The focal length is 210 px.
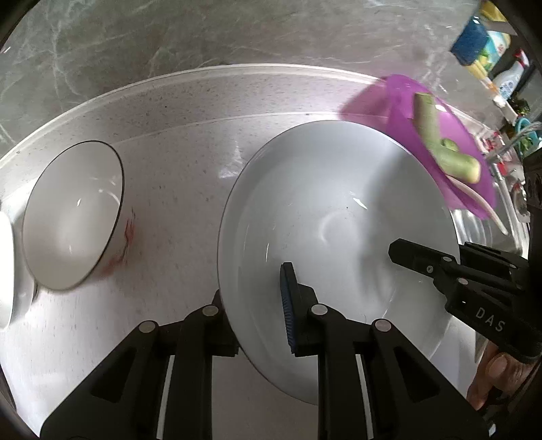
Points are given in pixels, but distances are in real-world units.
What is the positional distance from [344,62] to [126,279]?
0.359m

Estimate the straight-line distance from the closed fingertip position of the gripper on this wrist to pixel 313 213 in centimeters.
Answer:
5.7

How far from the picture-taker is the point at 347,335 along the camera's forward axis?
6.2 cm

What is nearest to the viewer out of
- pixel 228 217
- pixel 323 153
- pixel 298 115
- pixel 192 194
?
pixel 228 217

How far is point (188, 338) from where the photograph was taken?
2.40 inches

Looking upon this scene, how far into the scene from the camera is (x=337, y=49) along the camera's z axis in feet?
0.633

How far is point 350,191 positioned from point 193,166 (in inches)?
5.96

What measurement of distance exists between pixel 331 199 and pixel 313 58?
194 mm

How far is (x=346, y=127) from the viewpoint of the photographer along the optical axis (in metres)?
0.134

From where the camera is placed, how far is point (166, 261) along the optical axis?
0.163m

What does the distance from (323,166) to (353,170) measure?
2.8 cm

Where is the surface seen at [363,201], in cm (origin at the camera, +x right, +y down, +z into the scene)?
(8.4, -1.4, 16.3)

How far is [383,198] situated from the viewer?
158mm

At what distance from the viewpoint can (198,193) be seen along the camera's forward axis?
19.1 cm

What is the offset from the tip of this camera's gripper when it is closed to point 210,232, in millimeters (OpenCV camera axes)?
(-47, -22, 50)

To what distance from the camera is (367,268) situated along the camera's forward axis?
0.154 metres

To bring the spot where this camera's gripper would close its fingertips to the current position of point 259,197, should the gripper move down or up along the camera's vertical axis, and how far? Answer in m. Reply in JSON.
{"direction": "up", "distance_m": 0.047}

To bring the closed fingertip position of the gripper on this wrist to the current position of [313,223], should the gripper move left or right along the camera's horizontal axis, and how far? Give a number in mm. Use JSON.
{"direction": "right", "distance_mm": 37}

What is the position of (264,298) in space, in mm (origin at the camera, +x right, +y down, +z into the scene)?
(0, 47, 117)

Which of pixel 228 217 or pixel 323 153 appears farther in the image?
pixel 323 153

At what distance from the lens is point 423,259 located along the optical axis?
0.124 meters

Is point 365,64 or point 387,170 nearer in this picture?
point 387,170

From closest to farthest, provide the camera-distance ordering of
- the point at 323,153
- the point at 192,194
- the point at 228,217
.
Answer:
the point at 228,217 < the point at 323,153 < the point at 192,194

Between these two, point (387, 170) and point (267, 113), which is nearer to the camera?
point (387, 170)

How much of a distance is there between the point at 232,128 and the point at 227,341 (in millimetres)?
219

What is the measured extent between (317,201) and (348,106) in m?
0.214

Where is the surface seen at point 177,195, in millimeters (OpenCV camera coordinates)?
(-83, -22, 187)
